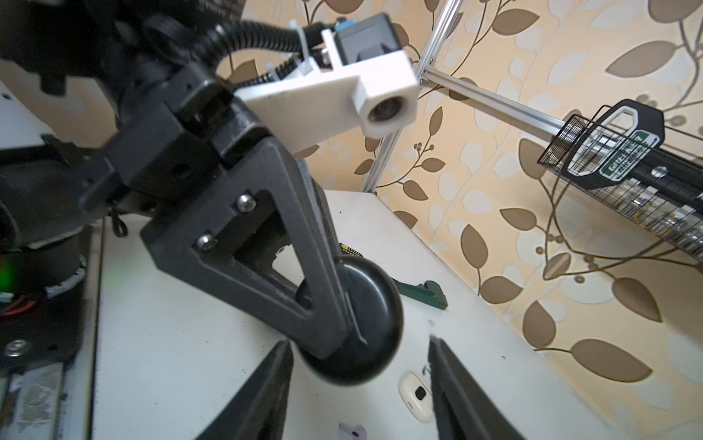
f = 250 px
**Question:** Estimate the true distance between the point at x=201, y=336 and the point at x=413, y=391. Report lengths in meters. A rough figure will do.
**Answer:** Straight line: 0.28 m.

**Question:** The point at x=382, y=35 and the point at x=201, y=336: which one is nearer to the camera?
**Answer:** The closer one is the point at x=382, y=35.

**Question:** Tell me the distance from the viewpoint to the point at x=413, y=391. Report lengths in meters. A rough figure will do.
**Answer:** It's about 0.34 m away.

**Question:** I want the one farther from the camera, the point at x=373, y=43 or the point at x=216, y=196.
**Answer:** The point at x=373, y=43, by depth.

